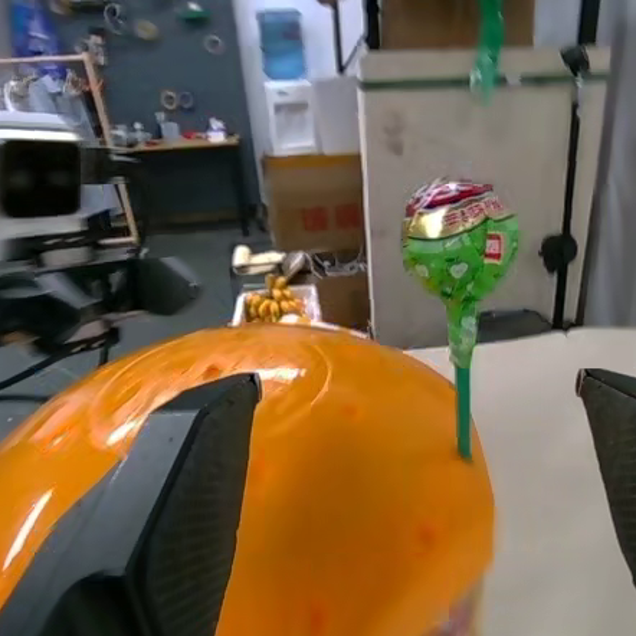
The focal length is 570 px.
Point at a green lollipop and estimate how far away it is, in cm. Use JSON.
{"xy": [458, 229], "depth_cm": 12.4}
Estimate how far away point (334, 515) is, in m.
0.125
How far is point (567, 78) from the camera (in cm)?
90.2
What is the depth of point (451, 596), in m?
0.130
